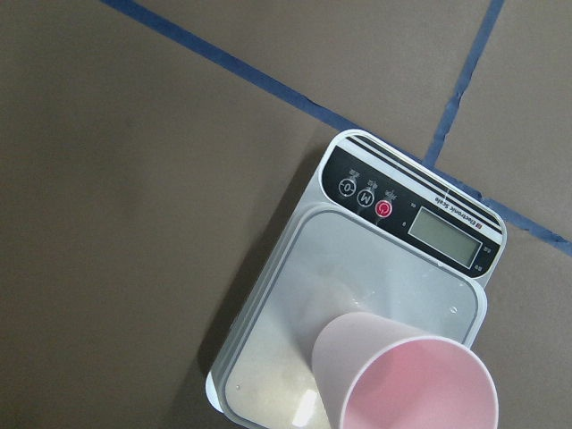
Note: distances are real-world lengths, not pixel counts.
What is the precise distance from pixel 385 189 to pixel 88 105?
20.0 centimetres

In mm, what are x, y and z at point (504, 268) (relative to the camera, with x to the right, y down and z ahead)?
(167, 40, 319)

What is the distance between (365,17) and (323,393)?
0.248m

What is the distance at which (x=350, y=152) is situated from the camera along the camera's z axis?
27.5 cm

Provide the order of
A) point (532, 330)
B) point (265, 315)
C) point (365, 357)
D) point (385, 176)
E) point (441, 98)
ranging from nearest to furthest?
point (365, 357) < point (265, 315) < point (385, 176) < point (441, 98) < point (532, 330)

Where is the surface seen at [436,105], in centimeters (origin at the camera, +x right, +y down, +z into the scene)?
(11.0, -8.2, 30.5)

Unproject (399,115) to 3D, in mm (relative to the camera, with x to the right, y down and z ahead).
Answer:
(81, -73, 301)

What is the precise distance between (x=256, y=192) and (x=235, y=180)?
1.7 cm

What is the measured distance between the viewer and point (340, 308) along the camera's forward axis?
262 mm

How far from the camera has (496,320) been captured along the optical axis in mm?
320

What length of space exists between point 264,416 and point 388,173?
17.4 cm

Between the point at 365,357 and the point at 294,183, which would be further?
the point at 294,183

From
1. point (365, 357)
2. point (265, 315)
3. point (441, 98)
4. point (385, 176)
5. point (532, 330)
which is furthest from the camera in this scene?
point (532, 330)

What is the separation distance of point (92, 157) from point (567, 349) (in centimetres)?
38.5

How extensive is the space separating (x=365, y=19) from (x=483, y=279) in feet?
0.662

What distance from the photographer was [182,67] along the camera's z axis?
273 millimetres

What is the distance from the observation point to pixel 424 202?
0.930ft

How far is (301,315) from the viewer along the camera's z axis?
0.846 feet

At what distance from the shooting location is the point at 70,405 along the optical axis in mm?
269

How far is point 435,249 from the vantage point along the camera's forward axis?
0.939 feet

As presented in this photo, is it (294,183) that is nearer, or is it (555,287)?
(294,183)

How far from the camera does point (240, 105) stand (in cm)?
28.1

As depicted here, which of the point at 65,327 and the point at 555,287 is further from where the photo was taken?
the point at 555,287
